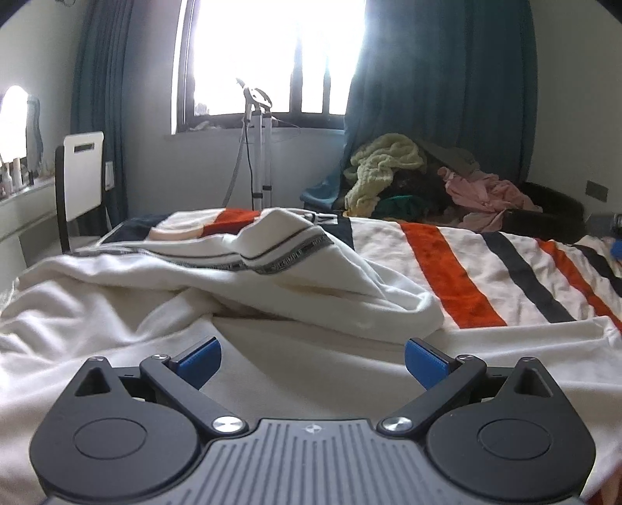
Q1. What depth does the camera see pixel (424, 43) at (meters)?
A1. It's 1.287 meters away.

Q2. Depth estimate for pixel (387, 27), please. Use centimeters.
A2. 124.1 centimeters or so.

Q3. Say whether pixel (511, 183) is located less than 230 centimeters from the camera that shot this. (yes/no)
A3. Yes.

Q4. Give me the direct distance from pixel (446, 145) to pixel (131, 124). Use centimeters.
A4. I get 203.3 centimeters.

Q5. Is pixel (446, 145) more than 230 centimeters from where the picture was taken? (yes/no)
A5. No.

